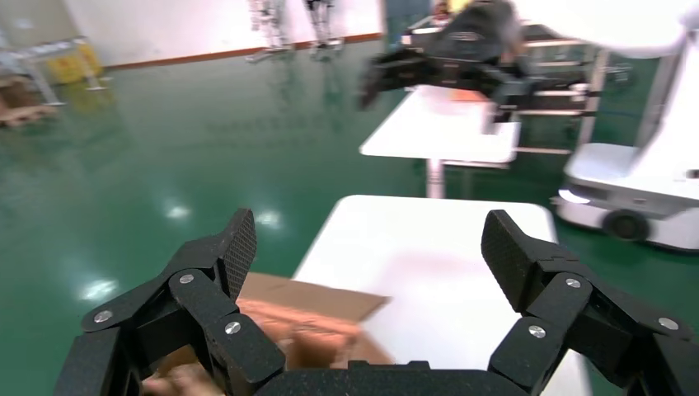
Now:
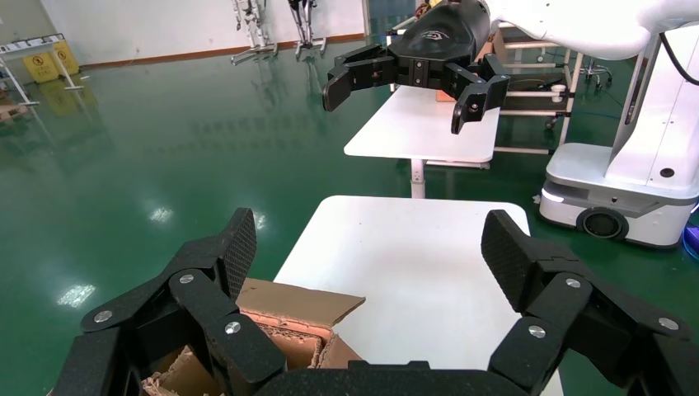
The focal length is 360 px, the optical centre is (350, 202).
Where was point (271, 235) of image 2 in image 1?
[288, 234]
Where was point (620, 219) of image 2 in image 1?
[644, 221]
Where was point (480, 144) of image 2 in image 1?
[499, 144]
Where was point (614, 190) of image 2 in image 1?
[637, 192]
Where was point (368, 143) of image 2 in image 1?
[386, 143]
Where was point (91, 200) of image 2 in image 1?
[112, 197]
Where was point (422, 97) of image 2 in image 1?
[441, 97]
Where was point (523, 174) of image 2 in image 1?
[542, 175]
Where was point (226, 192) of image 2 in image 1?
[243, 191]
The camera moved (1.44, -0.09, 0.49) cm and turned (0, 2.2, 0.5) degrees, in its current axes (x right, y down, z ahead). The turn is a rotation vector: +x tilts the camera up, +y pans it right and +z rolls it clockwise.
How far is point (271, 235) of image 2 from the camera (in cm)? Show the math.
In image 1: (288, 234)
Lens distortion: small
Corrected for the turn = (288, 234) rotated by (0, -2.2, -0.5) degrees = (274, 235)
Shift in x = 274 - 271 = 3 px, too small to triangulate
Depth: about 231.6 cm
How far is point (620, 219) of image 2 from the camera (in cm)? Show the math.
In image 1: (644, 221)
Lens distortion: small
Corrected for the turn = (644, 221) rotated by (0, -2.2, -0.5) degrees = (622, 218)
Shift in x = 622 - 620 = 2 px, too small to triangulate
Depth: about 161.2 cm
